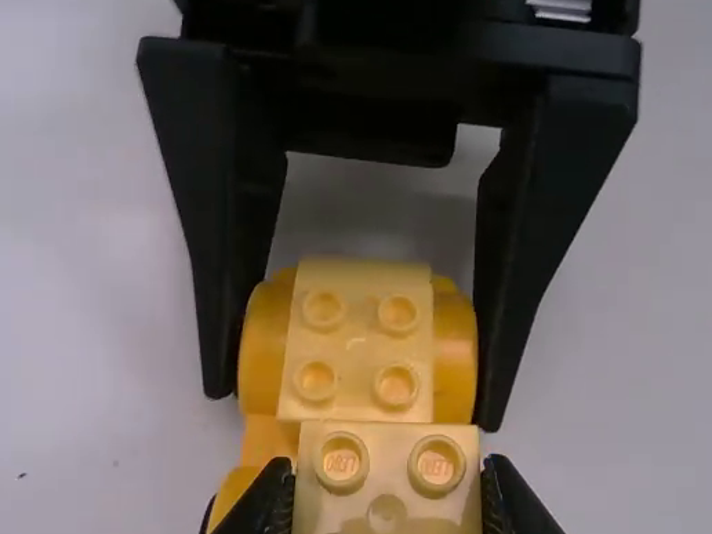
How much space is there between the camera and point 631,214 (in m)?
0.184

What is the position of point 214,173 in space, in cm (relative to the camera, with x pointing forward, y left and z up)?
(11.5, 2.9, 1.9)

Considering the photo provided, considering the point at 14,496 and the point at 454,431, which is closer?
the point at 454,431

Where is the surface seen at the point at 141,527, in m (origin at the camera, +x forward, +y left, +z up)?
(0.131, 0.053, -0.065)

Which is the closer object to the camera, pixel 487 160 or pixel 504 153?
pixel 504 153

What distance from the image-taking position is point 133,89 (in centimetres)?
20.9

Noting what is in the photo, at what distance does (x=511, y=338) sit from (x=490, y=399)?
16 millimetres

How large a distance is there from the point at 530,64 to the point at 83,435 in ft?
0.459

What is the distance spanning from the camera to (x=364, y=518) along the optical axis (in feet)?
0.282

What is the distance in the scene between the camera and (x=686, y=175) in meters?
0.194

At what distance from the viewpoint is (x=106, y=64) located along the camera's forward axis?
21.5 cm

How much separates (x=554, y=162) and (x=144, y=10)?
198mm

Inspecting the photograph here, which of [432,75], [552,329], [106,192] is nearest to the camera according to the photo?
[432,75]

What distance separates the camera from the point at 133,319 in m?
0.160

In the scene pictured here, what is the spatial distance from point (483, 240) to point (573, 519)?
7.6 cm

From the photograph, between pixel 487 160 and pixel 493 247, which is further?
pixel 487 160

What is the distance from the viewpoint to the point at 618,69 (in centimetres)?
10.4

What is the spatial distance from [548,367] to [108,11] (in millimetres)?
223

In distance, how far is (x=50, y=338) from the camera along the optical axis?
15.6 centimetres

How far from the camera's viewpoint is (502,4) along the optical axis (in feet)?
0.346

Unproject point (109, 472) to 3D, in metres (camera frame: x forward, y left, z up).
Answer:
(0.138, 0.063, -0.053)

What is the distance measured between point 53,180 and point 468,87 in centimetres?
14.4

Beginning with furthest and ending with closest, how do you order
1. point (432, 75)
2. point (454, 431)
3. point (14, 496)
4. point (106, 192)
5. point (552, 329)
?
point (106, 192) > point (552, 329) > point (14, 496) > point (432, 75) > point (454, 431)
